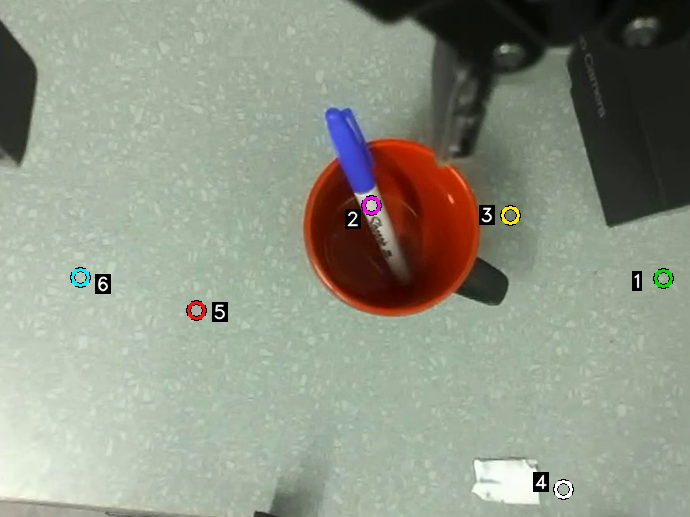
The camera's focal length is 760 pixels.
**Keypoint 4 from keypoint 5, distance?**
244 millimetres

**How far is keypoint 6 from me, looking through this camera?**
445 millimetres

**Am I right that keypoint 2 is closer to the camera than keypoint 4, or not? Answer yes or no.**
yes

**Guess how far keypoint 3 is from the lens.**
471 millimetres

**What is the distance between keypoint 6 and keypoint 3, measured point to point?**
258 millimetres

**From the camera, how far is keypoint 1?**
477 millimetres

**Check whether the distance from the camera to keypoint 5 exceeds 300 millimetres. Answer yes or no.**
yes

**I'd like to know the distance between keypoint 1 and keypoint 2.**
213 millimetres

